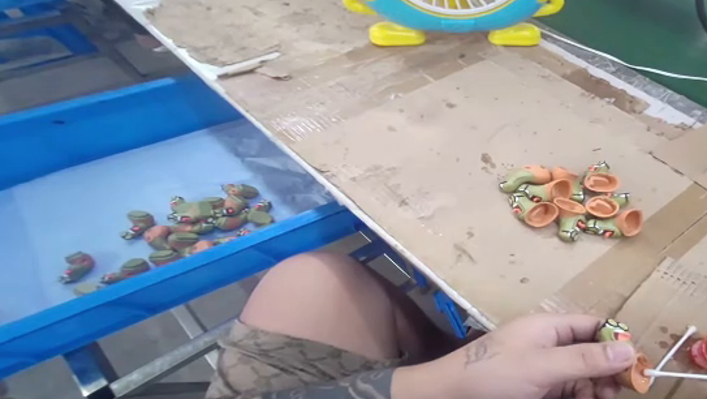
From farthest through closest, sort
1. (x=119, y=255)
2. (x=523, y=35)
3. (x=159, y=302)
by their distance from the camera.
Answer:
(x=119, y=255), (x=159, y=302), (x=523, y=35)

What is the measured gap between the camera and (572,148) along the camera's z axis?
0.400 meters

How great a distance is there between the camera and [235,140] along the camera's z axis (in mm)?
830

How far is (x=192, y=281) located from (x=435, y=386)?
45.7 centimetres

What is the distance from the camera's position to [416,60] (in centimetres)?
53.3

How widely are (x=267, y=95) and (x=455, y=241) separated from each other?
326mm

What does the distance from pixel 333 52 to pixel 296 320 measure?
43.2 cm

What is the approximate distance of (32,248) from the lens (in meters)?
0.782

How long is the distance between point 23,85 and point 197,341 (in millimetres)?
1735

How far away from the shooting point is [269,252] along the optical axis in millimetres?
611

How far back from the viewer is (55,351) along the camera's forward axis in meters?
0.669

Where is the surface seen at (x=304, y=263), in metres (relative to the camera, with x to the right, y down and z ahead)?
(-0.049, 0.096, 0.504)

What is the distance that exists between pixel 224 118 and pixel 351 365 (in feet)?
2.064

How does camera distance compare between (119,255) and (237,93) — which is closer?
(237,93)

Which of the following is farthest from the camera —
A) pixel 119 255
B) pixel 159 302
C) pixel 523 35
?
pixel 119 255

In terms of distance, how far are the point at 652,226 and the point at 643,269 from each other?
0.060 meters

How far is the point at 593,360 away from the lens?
192 mm

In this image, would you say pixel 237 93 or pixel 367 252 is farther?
pixel 367 252

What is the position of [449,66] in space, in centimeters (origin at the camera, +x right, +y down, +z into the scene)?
(12.0, -22.3, 51.4)

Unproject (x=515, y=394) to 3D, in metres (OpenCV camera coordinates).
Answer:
(0.086, 0.143, 0.205)

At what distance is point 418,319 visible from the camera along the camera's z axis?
0.556 metres

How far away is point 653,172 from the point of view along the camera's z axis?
14.18 inches
